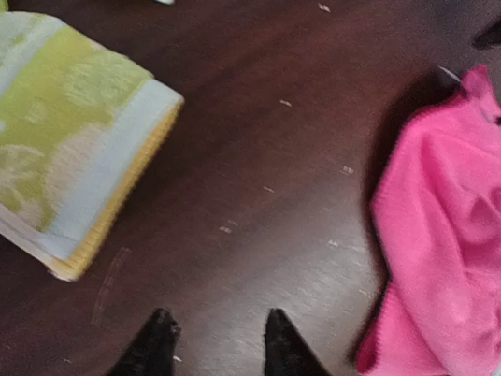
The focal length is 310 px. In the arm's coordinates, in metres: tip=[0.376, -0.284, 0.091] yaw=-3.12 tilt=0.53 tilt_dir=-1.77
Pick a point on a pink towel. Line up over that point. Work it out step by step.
Pink towel: pixel (440, 197)
Where the gripper would land: (199, 267)
Gap right in the image ~ 0.160 m
Gap up in the image ~ 0.036 m
Image right, in the arm's axes = (cos(yaw), sin(yaw)) = (cos(-3.12), sin(-3.12)) = (-1.000, -0.022)
Image up, in the arm's axes = (-sin(yaw), cos(yaw)) = (0.022, -1.000)
Move = gap right * image right + gap up * image up = 0.160 * (-1.000, -0.022) + 0.036 * (0.022, -1.000) = (-0.159, -0.040) m
Target = tip + move = (0.376, -0.284) + (-0.159, -0.040) = (0.217, -0.324) m
Distance to move = sqrt((-0.159)**2 + (-0.040)**2) = 0.164 m
Already lined up (within 0.02 m)? 0.164 >= 0.02, so no
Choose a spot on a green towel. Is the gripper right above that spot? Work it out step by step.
Green towel: pixel (39, 123)
Where the gripper would land: (199, 267)
Gap right in the image ~ -0.092 m
Gap up in the image ~ 0.080 m
Image right, in the arm's axes = (cos(yaw), sin(yaw)) = (cos(-3.12), sin(-3.12)) = (-1.000, -0.022)
Image up, in the arm's axes = (-sin(yaw), cos(yaw)) = (0.022, -1.000)
Move = gap right * image right + gap up * image up = -0.092 * (-1.000, -0.022) + 0.080 * (0.022, -1.000) = (0.094, -0.078) m
Target = tip + move = (0.376, -0.284) + (0.094, -0.078) = (0.470, -0.362) m
Distance to move = sqrt(0.094**2 + (-0.078)**2) = 0.122 m
Lined up (within 0.02 m)? 0.122 >= 0.02, so no
